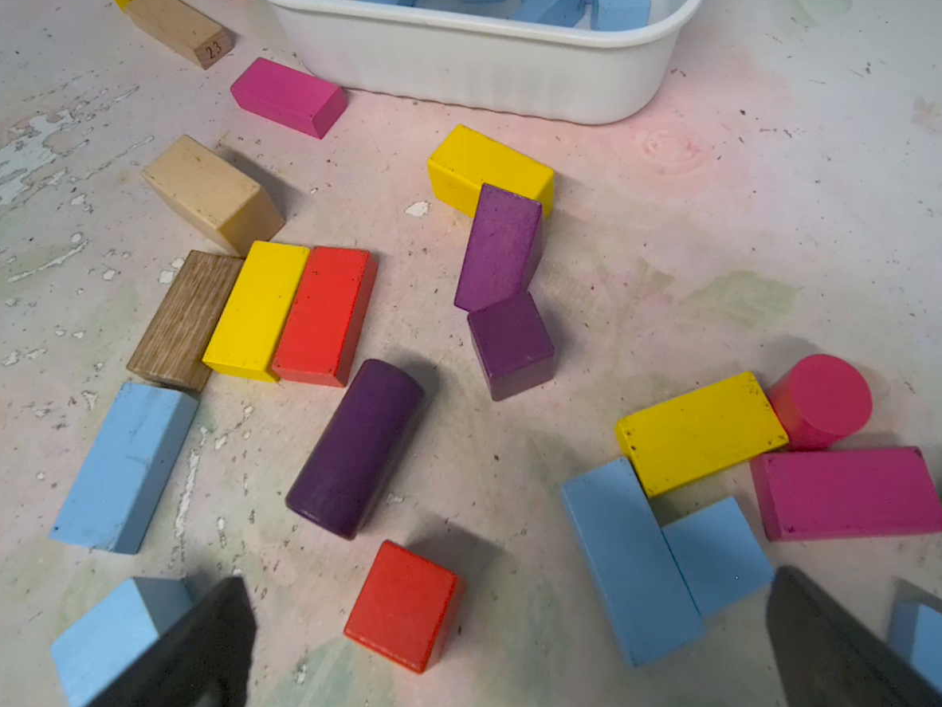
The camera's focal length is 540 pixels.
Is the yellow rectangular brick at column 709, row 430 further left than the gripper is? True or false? false
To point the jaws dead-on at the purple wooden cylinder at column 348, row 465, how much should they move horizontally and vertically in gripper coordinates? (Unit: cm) To line the gripper up with the purple wooden cylinder at column 348, row 465 in its own frame, it should move 5.7 cm left and 5.8 cm down.
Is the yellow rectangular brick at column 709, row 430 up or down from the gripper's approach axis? To aim directly at the yellow rectangular brick at column 709, row 430, the end effector must shift, in its own frame, down.
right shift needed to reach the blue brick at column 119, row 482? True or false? false
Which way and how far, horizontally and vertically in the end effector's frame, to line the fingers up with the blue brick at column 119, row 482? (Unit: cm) To center the blue brick at column 119, row 482 on the tool axis, the gripper moves 15.4 cm left and 7.5 cm down.
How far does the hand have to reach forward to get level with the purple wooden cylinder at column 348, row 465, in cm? 8.9 cm from the fingertips.
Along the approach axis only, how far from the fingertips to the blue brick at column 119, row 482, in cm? 9.7 cm from the fingertips.
